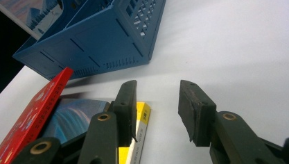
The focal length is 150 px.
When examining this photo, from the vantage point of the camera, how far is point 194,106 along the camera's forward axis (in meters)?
0.076

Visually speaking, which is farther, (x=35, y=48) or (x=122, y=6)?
(x=35, y=48)

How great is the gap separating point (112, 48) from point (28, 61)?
0.191 m

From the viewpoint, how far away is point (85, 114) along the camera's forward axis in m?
0.163

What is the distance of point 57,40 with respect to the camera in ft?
0.703

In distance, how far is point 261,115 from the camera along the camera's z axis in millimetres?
114

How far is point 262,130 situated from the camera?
10.9 centimetres

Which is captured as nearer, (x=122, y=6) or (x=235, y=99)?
(x=235, y=99)

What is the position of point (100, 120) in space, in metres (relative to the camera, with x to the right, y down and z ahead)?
(-0.019, 0.017, 0.066)

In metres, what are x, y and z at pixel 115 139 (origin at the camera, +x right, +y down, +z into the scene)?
(-0.011, 0.021, 0.055)

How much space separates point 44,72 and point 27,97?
0.122m

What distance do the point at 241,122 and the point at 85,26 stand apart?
18.4 cm

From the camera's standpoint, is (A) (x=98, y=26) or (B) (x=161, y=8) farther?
(B) (x=161, y=8)

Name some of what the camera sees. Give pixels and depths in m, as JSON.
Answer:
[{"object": "yellow book", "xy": [141, 134], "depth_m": 0.148}]

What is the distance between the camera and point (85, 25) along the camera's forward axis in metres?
0.180

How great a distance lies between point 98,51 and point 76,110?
0.087 metres

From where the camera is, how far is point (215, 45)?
176 mm

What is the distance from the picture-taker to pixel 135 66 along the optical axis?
0.225m
